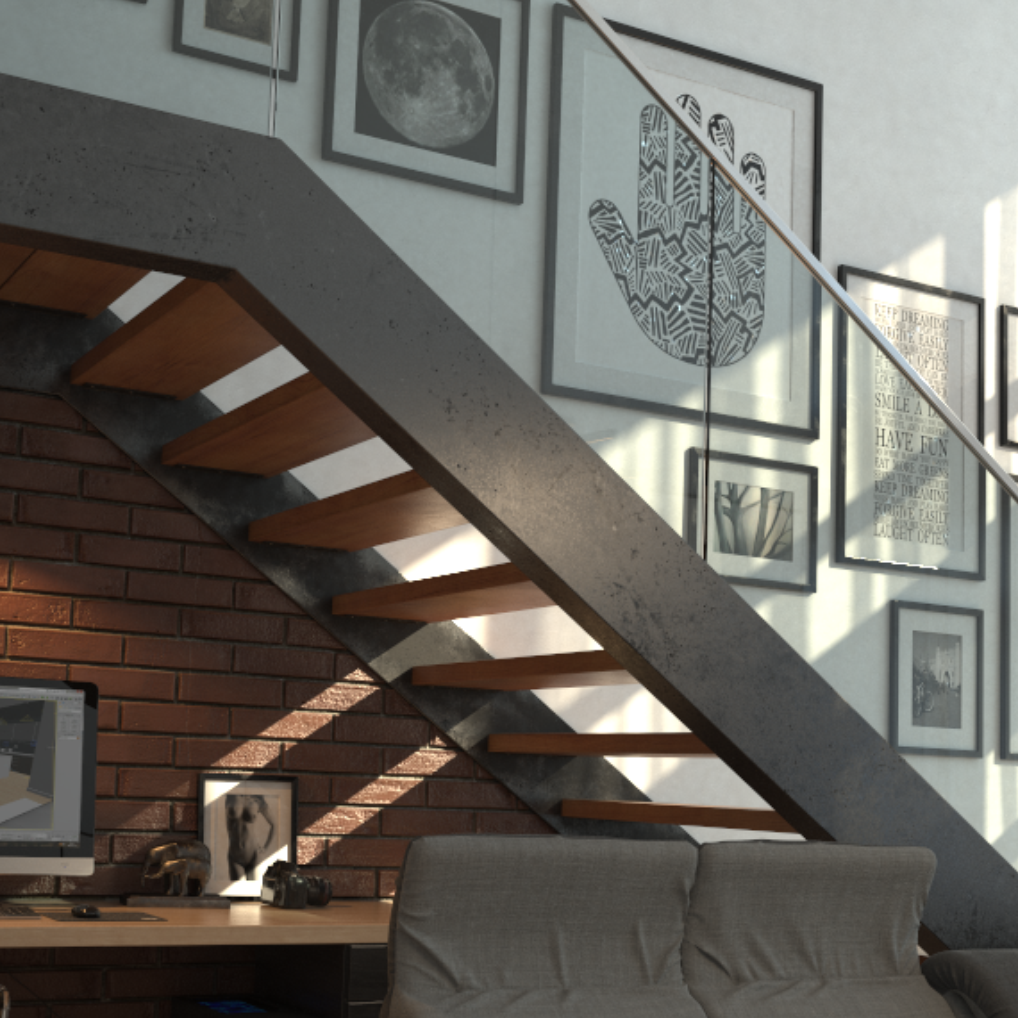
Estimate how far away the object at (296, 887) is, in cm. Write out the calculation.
Opposite edges: (262, 884), (330, 884)
Physical size ≈ 17.4 cm
Size in pixels = 330 - 262 = 68 px
Focal length ≈ 1580 px
Distance = focal length × physical size / size in pixels = 1580 × 17.4 / 68 = 404.3 cm
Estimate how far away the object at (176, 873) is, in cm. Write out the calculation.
Opposite edges: (125, 901), (227, 901)
Physical size ≈ 25.1 cm
Size in pixels = 227 - 125 = 102 px
Distance = focal length × physical size / size in pixels = 1580 × 25.1 / 102 = 388.8 cm
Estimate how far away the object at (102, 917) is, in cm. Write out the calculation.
Opposite edges: (42, 916), (164, 917)
Physical size ≈ 27.3 cm
Size in pixels = √((164 - 42)² + (917 - 916)²) = 122 px
Distance = focal length × physical size / size in pixels = 1580 × 27.3 / 122 = 353.6 cm
